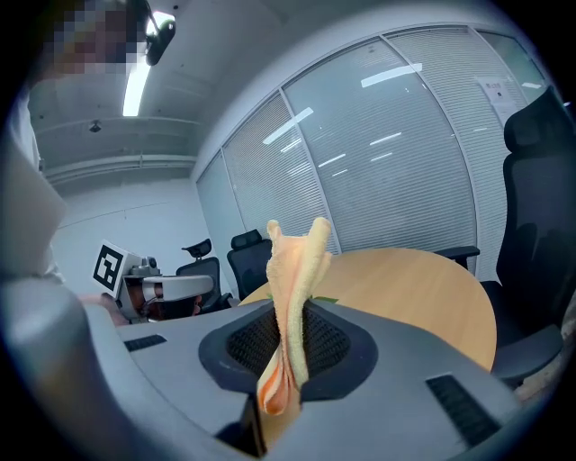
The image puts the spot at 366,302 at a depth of 38.6 centimeters.
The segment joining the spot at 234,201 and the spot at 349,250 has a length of 150.3 centimeters.
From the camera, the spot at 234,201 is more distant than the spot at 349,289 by 122.5 centimeters.
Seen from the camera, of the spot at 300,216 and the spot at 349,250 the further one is the spot at 300,216.
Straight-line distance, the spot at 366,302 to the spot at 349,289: 11.5 centimeters.
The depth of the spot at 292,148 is 113.6 centimeters.
